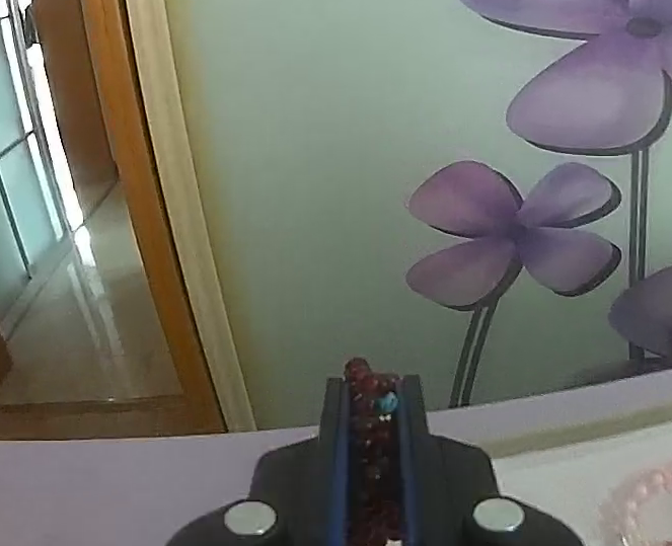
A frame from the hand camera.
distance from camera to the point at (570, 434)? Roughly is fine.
About 0.37 m from the camera.

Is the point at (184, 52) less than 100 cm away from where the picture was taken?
Yes

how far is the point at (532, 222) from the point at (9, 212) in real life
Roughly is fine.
I get 2.10 m.

